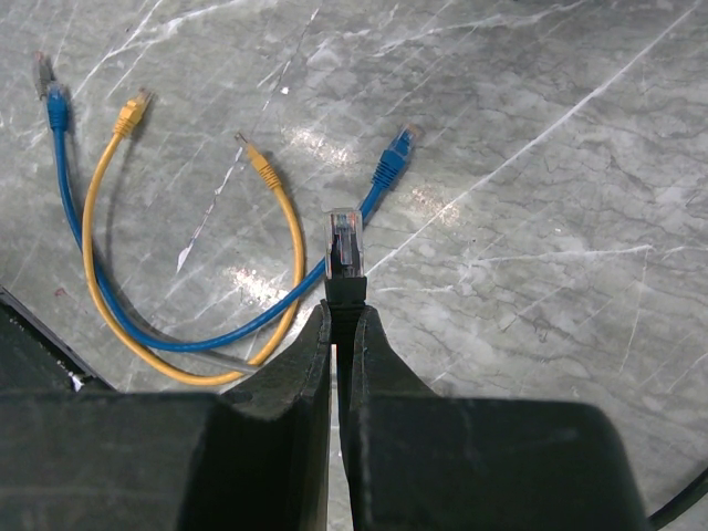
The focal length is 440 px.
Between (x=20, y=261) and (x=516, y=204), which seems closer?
(x=516, y=204)

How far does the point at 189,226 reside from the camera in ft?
1.04

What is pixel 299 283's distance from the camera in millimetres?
283

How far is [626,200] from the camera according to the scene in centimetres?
23.4

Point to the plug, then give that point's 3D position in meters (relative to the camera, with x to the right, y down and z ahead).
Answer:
(342,246), at (-0.006, -0.005, 0.140)

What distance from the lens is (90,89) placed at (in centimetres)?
36.1

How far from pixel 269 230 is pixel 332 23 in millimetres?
149

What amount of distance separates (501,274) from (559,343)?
48 mm

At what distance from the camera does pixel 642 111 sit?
0.772 feet

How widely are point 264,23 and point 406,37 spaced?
109 millimetres

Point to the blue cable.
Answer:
(382, 177)

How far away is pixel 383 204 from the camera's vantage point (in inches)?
10.82

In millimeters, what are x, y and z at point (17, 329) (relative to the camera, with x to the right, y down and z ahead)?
(-289, 55, 361)

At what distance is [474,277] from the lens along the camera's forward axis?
0.25 m

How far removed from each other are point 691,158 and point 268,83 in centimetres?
26.4

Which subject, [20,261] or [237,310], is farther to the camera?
[20,261]

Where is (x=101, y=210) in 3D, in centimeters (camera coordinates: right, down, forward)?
(-20.9, -4.2, 34.6)

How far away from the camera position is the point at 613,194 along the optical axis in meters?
0.24

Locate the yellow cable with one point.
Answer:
(290, 227)

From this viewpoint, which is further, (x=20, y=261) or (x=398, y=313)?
(x=20, y=261)

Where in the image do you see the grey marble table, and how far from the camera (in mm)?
[531, 165], 250 mm
